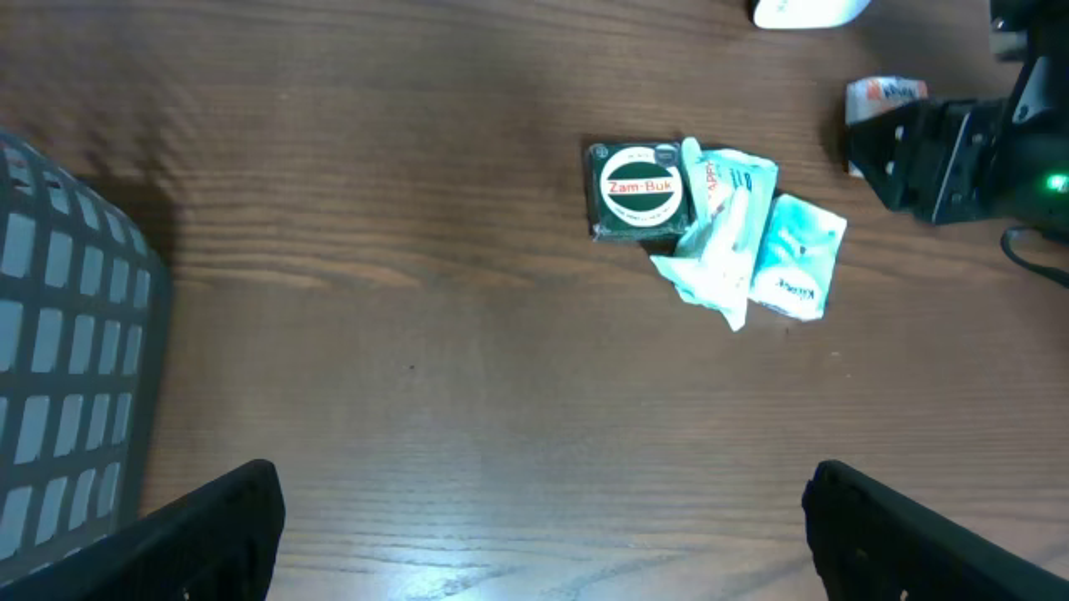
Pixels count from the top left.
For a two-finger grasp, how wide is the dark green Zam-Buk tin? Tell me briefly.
For the dark green Zam-Buk tin, the width is 6.5 centimetres.

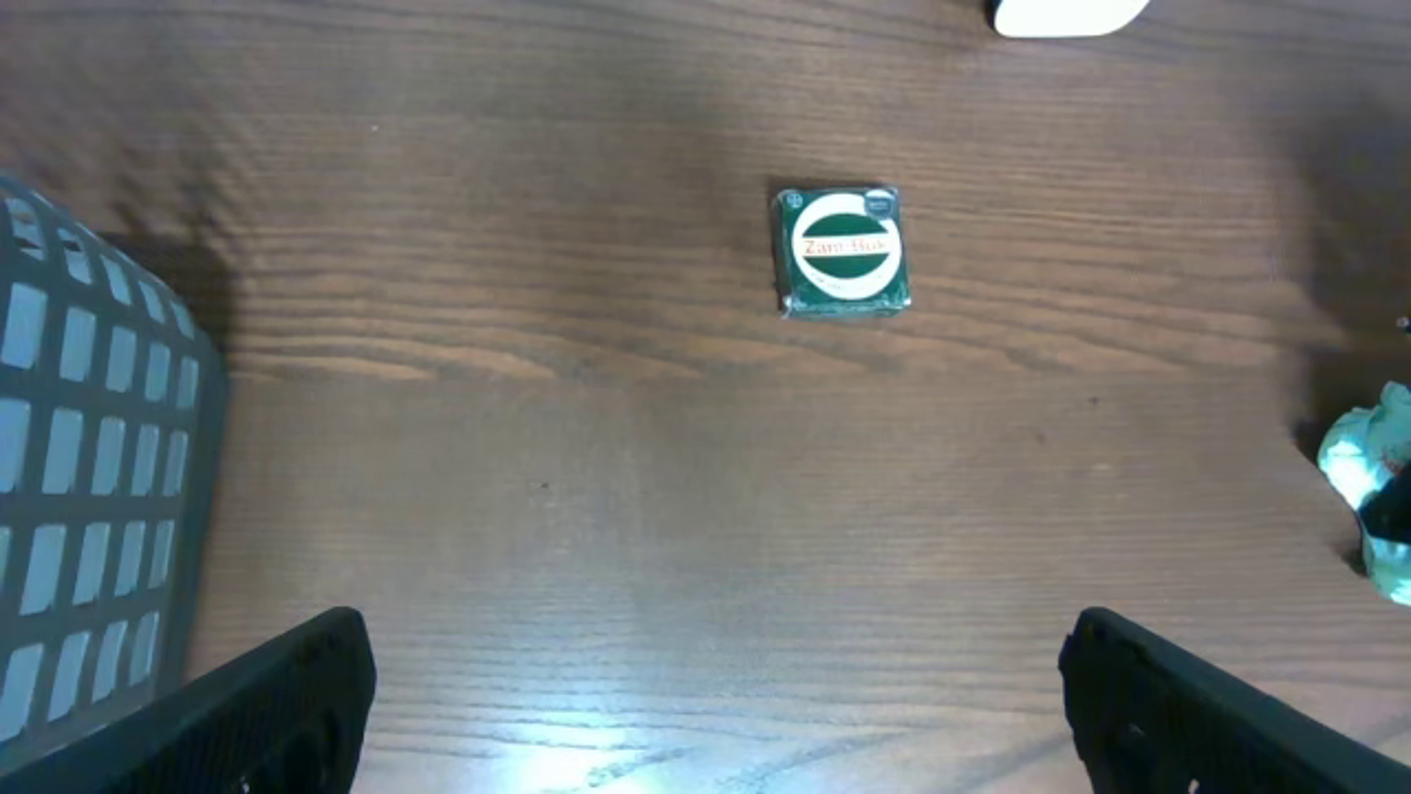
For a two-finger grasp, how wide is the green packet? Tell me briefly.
For the green packet, the width is 6.4 centimetres.

